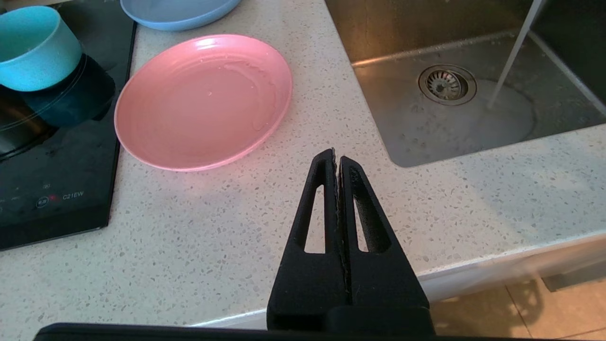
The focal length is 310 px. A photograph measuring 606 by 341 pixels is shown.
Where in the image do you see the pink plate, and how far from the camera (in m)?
(204, 101), 0.365 m

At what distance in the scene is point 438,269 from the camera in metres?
0.255

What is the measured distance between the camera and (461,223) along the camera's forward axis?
272 millimetres

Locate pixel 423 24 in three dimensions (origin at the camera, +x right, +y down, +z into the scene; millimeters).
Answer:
(243, -307, 620)

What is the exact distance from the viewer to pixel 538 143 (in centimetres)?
30.7

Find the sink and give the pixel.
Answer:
(387, 141)

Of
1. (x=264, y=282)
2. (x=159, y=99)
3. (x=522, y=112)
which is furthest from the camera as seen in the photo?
(x=522, y=112)

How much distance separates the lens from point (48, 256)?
0.292 m

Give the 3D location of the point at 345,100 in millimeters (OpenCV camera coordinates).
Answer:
(49, -87, 355)

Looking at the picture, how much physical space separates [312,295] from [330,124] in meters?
0.278

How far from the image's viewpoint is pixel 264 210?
0.970ft

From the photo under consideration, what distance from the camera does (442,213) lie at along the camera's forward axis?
27.8 centimetres

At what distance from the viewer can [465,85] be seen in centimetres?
62.1

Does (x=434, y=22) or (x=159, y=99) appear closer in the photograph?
(x=159, y=99)

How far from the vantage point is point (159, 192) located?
315 millimetres

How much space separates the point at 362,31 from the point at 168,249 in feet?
1.765

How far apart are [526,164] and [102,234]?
41.9 centimetres

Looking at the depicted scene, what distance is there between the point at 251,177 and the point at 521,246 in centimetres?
25.2
